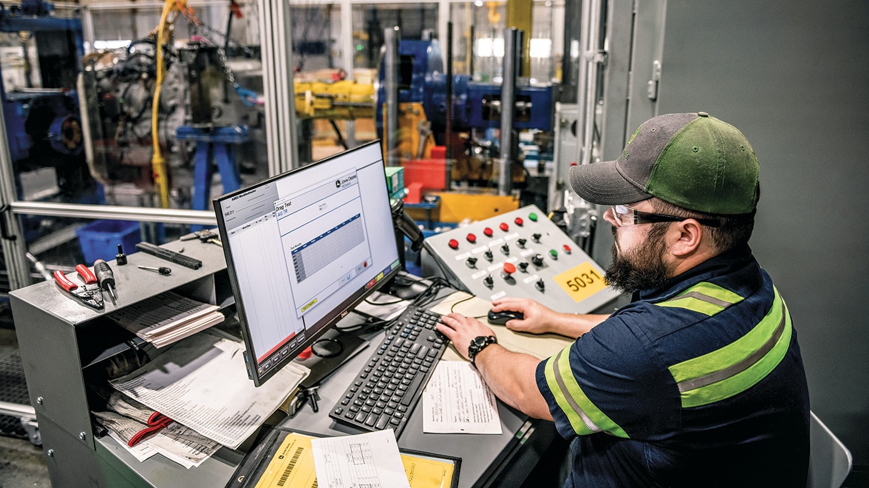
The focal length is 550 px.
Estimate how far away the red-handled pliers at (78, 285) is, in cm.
101.9
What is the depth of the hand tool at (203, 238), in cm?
133.2
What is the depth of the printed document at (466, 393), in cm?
109.6
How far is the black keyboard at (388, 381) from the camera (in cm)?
115.6
